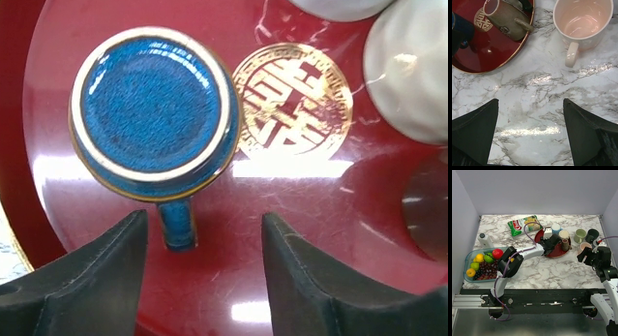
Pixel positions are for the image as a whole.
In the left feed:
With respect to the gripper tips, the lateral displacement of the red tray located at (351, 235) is 3in to the right.
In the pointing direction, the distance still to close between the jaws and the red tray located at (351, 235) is 1in.
